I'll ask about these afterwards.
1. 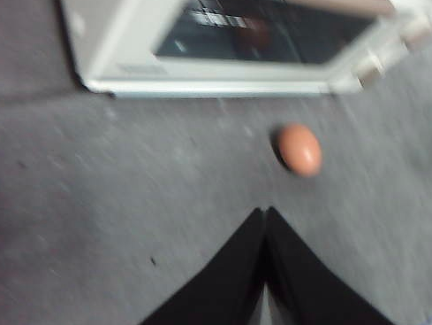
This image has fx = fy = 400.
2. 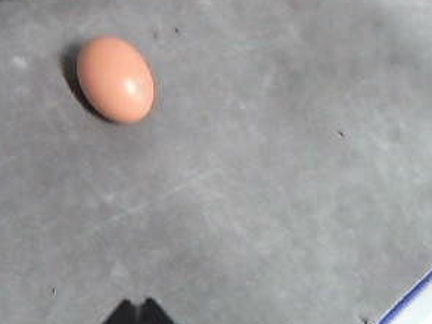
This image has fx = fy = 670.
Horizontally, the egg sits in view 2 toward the left.
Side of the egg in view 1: right.
